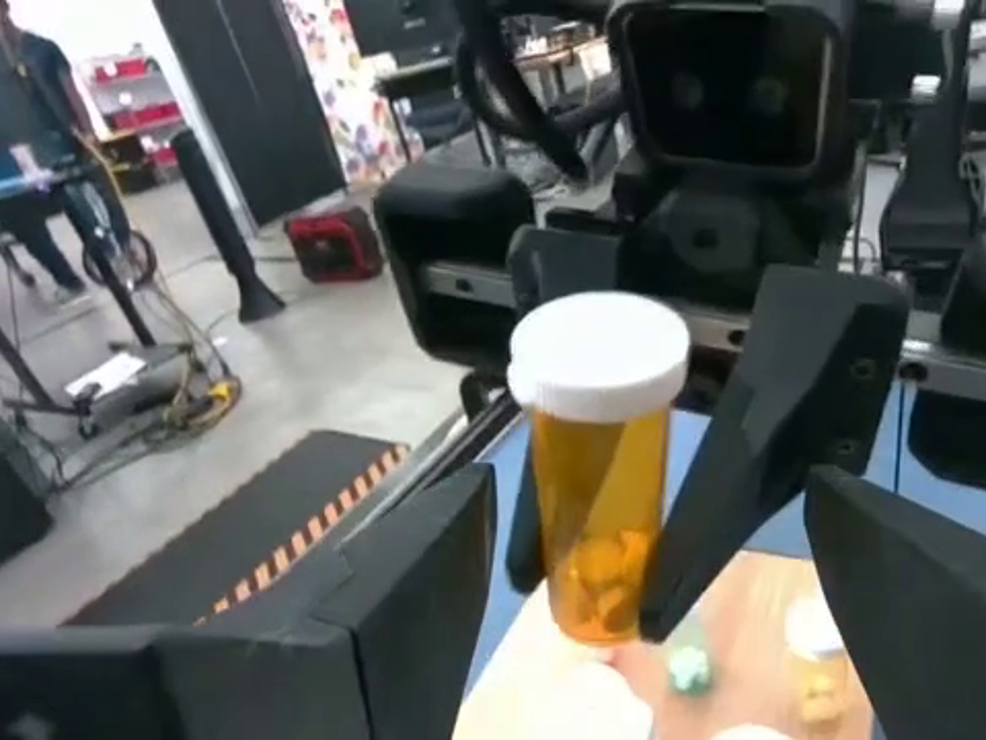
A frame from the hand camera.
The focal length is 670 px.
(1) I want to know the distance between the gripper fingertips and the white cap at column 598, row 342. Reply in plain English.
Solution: From the fingertips, the distance to the white cap at column 598, row 342 comes to 27mm.
